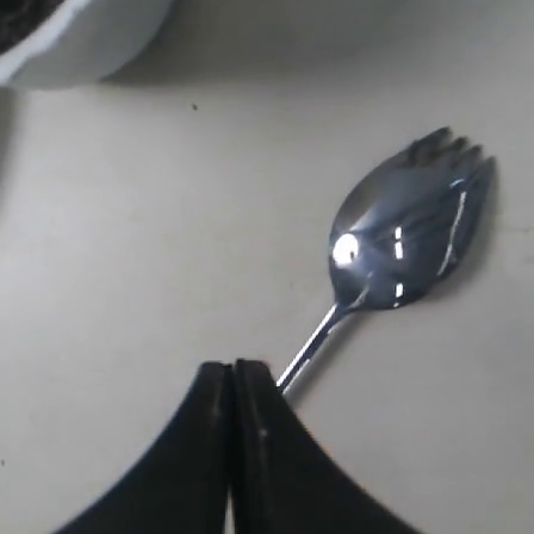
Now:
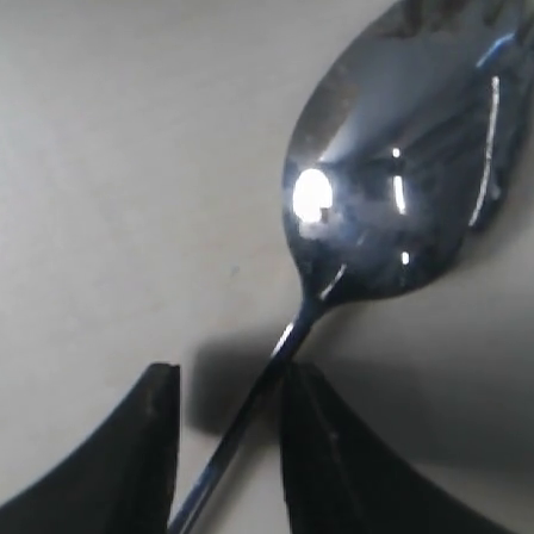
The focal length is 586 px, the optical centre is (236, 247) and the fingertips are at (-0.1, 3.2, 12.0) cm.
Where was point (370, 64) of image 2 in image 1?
[388, 180]
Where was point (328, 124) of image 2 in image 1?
[359, 210]
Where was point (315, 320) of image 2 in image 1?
[339, 319]
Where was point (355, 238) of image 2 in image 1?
[368, 272]
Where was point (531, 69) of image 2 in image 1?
[476, 195]
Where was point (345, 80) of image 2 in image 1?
[371, 187]
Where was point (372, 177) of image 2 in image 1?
[382, 241]
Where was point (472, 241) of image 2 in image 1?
[438, 283]
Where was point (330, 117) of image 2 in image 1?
[360, 206]
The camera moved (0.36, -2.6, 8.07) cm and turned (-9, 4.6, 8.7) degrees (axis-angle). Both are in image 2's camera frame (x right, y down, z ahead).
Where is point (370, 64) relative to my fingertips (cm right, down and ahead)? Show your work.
In image 1: (388, 180)
Lens distortion: small
Without the rotation = (388, 180) rotated by (9, -4.6, -8.7) degrees = (324, 67)
Disparity in x = 324 - 370 = -46 px
Pixels from centre = 324 - 236 = 88 px
Depth = (focal length × move right - pixels from centre × move ahead) / disparity = (586 × 0.36 - 88 × 8.07) / (-46) = (210.96 - 710.16) / (-46) = -499.2 / (-46) = 10.9 cm
Right of the camera = (x - centre x) × depth / focal length = (370 - 236) × 10.9 / 586 = 2.5 cm
Down from the camera = (y - centre y) × depth / focal length = (64 - 247) × 10.9 / 586 = -3.4 cm
From the fingertips = (right, down, depth) - fingertips = (2.5, -3.4, 10.9) - (-0.1, 3.2, 12.0) = (2.6, -6.6, -1.1) cm
Between the fingers? no
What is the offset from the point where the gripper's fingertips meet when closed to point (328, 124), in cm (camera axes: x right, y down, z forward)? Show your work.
In image 1: (359, 210)
Lens distortion: small
Without the rotation = (359, 210) rotated by (9, -4.6, -8.7) degrees = (299, 102)
Disparity in x = 299 - 328 = -29 px
Pixels from centre = 299 - 236 = 63 px
Depth = (focal length × move right - pixels from centre × move ahead) / disparity = (586 × 0.36 - 63 × 8.07) / (-29) = (210.96 - 508.41) / (-29) = -297.45 / (-29) = 10.3 cm
Right of the camera = (x - centre x) × depth / focal length = (328 - 236) × 10.3 / 586 = 1.6 cm
Down from the camera = (y - centre y) × depth / focal length = (124 - 247) × 10.3 / 586 = -2.2 cm
From the fingertips = (right, down, depth) - fingertips = (1.6, -2.2, 10.3) - (-0.1, 3.2, 12.0) = (1.7, -5.4, -1.7) cm
Between the fingers? no
